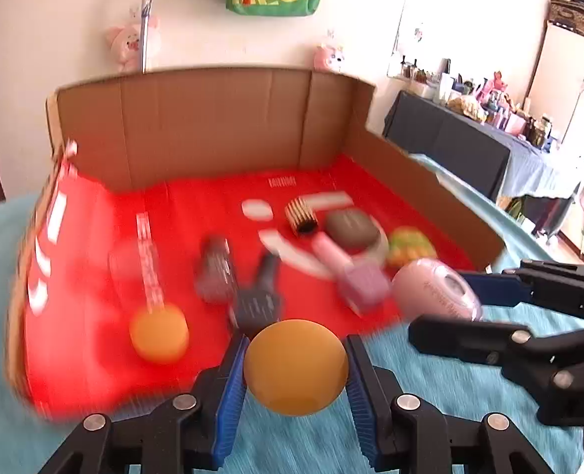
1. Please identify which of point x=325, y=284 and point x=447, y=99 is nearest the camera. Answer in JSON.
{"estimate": "point x=325, y=284"}
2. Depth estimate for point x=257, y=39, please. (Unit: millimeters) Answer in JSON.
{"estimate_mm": 985}
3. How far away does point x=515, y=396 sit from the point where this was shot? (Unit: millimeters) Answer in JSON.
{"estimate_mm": 175}
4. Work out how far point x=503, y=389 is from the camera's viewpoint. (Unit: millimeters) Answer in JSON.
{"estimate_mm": 181}
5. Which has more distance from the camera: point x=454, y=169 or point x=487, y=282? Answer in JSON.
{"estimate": "point x=454, y=169"}
